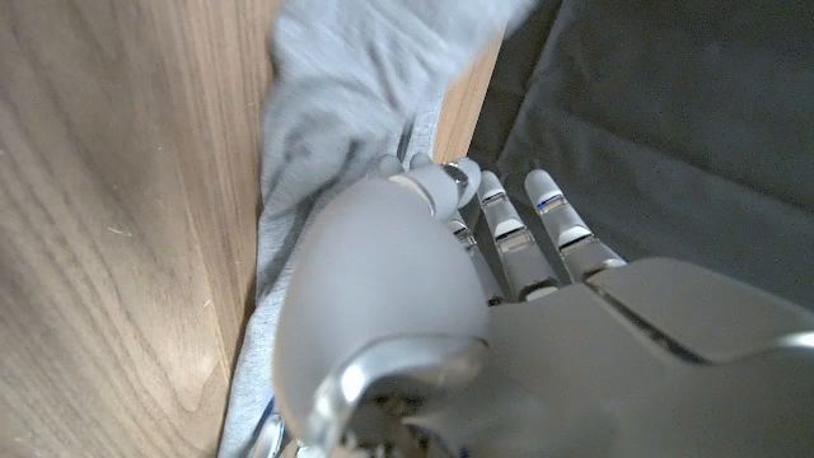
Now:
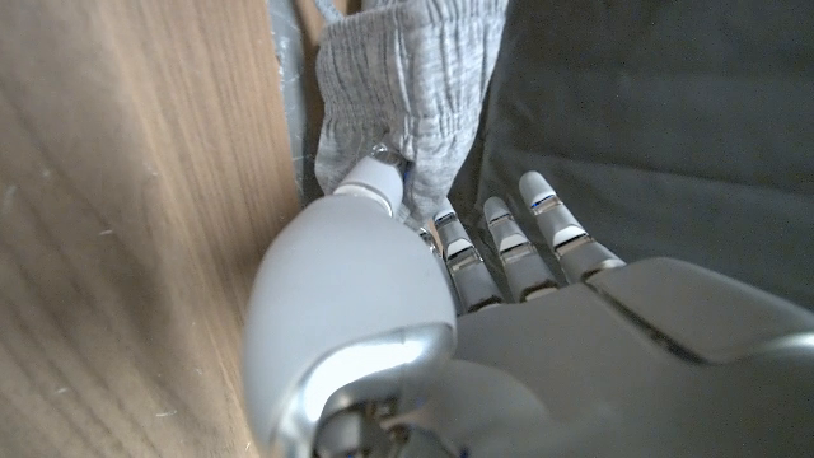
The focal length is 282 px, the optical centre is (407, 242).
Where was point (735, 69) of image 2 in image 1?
out of view
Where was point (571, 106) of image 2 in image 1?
[636, 70]
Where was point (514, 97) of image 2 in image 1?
[574, 45]
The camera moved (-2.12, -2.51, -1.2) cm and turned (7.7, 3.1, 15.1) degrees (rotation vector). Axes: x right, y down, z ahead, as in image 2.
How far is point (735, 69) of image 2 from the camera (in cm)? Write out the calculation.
Match in image 1: out of view, so can't triangulate
Estimated depth ~ 25.6 cm
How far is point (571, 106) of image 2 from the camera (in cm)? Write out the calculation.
Match in image 1: (636, 70)
Lens distortion: small, but non-square pixels can throw off triangulation
Estimated depth ~ 32.5 cm
